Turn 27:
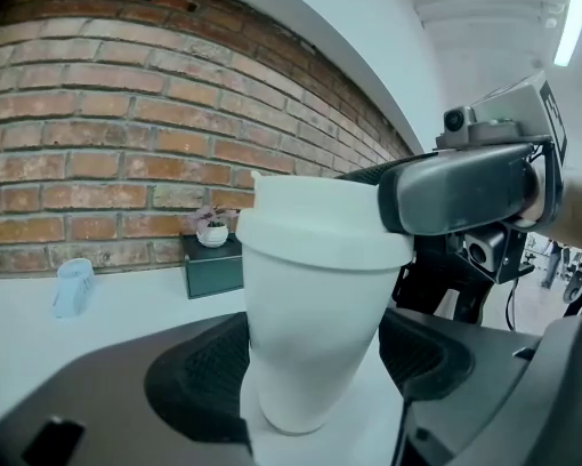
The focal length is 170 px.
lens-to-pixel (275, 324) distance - 6.3 cm.
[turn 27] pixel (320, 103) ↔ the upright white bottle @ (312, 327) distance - 64.5 cm.
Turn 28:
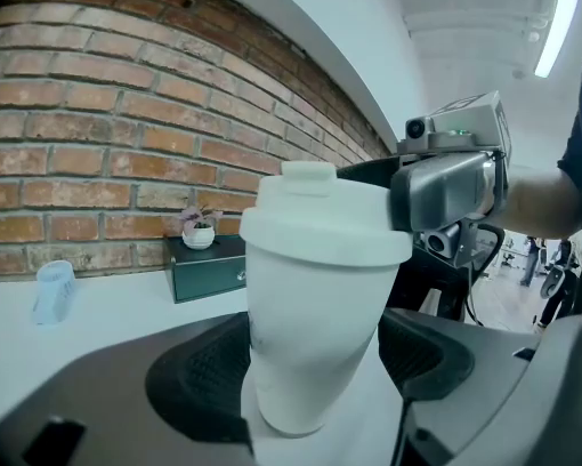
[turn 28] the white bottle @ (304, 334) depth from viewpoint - 6.2 cm.
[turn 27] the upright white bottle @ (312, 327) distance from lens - 5.7 cm.
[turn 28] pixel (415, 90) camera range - 99.7 cm.
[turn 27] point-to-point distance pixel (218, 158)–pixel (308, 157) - 28.1 cm.
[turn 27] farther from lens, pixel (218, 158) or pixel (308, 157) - Pixel (308, 157).
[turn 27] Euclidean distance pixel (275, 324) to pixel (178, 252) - 38.9 cm.
